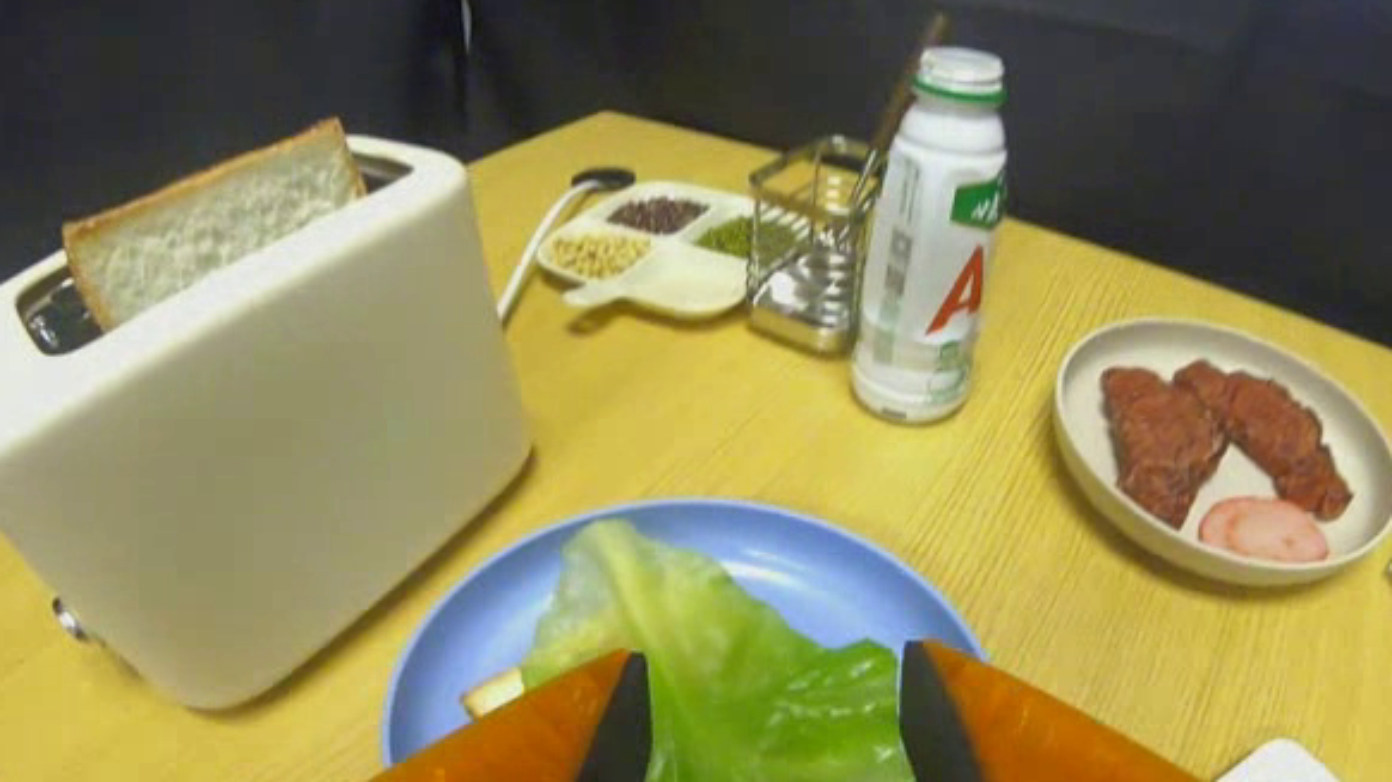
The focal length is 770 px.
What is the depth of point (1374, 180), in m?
0.46
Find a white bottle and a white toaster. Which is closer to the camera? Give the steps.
White bottle: pixel (936, 211), depth ~ 31.6 cm
White toaster: pixel (226, 457), depth ~ 18.2 cm
Depths: 18.2 < 31.6
Answer: white toaster
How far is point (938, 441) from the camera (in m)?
0.38
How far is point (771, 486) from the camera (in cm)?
34.8
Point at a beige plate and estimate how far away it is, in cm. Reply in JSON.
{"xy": [1149, 343], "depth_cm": 42.4}
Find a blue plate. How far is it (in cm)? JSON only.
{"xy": [840, 589], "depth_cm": 27.1}
